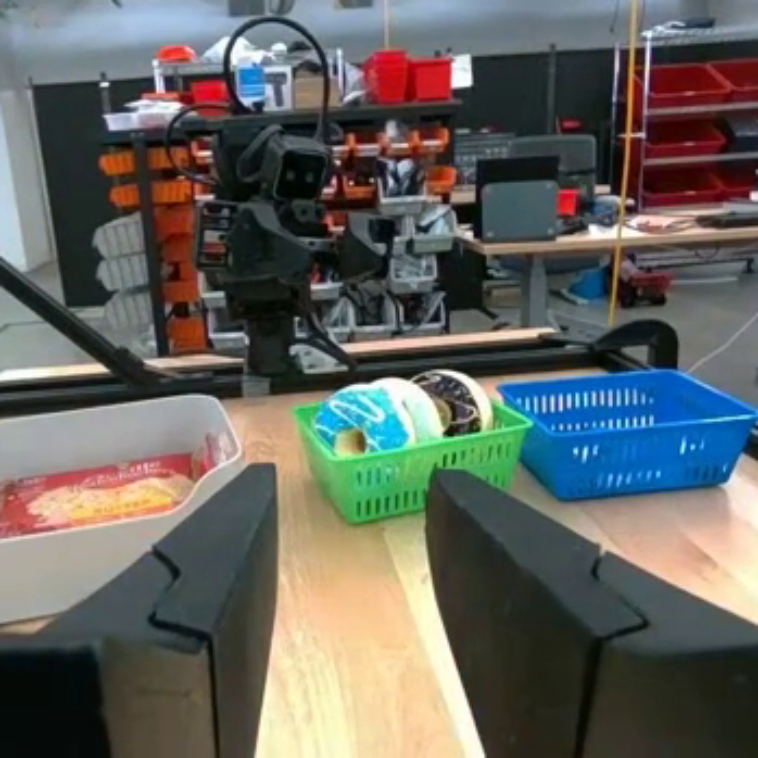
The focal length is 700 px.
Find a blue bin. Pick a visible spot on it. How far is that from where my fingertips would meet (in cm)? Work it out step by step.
Where the fingertips would meet: at (350, 491), depth ≈ 10.9 cm
Blue bin: at (637, 431), depth ≈ 47.1 cm
Forward = object depth − fingertip depth = 47.1 − 10.9 = 36.2 cm
Right of the fingertips ≈ 22.9 cm
Down from the fingertips ≈ 2.2 cm
Total distance = √(forward² + right² + down²) = √(36.2² + 22.9² + 2.2²) = 42.9 cm
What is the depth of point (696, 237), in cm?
222.5
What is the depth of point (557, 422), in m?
0.575
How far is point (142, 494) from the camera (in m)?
0.446
